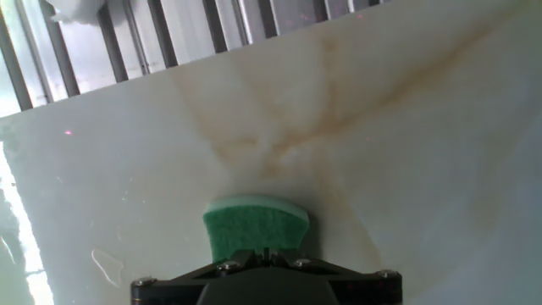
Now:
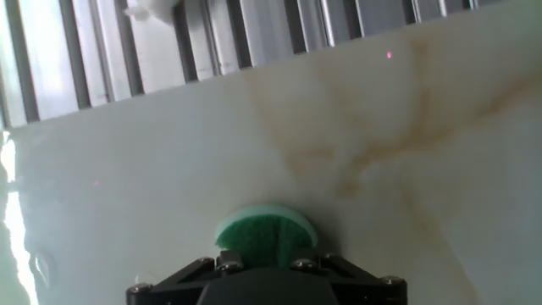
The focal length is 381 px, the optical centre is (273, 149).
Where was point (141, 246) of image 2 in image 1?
[94, 228]
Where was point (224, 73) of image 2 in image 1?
[152, 72]
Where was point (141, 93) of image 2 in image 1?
[77, 94]
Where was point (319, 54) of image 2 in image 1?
[237, 53]
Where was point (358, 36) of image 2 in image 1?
[274, 34]
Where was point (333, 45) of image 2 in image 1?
[251, 42]
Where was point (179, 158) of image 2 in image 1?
[119, 152]
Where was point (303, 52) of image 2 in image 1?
[224, 50]
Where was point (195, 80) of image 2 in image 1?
[126, 79]
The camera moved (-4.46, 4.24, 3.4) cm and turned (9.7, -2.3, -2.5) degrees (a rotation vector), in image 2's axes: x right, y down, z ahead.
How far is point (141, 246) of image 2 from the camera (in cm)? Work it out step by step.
Match in image 1: (94, 228)
Lens distortion: small
Without the rotation = (94, 228) rotated by (-9.7, 2.3, 2.5) degrees = (99, 288)
Shift in x = 99 − 141 = -42 px
Pixels from centre = 99 − 273 = -174 px
Depth = (focal length × move right − pixels from centre × move ahead) ÷ shift = (381 × (-4.46) − (-174) × 3.4) ÷ (-42) = (-1699.26 − (-591.6)) ÷ (-42) = -1107.66 ÷ (-42) = 26.4 cm
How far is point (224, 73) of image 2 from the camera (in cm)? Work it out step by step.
Match in image 1: (152, 72)
Lens distortion: small
Without the rotation = (152, 72) rotated by (-9.7, 2.3, 2.5) degrees = (173, 133)
Shift in y = 133 − 73 = 60 px
Pixels from centre = 133 − 149 = -16 px
Depth = (focal length × move down − pixels from centre × move ahead) ÷ shift = (381 × 4.24 − (-16) × 3.4) ÷ 60 = (1615.44 − (-54.4)) ÷ 60 = 1669.84 ÷ 60 = 27.8 cm
